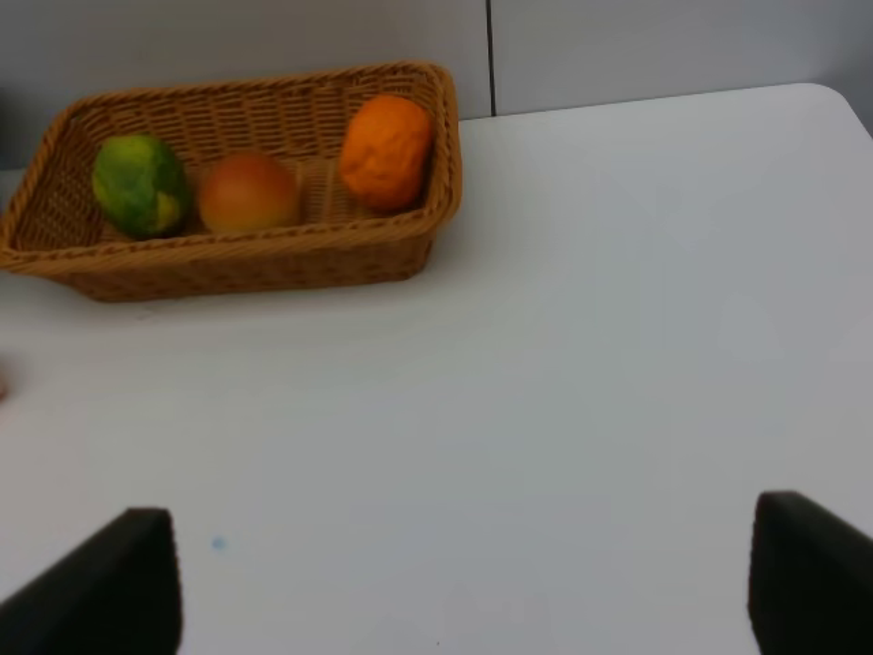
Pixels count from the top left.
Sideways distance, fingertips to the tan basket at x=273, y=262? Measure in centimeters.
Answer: 10.4 cm to the left
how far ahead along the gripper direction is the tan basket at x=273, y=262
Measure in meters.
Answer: 0.395 m
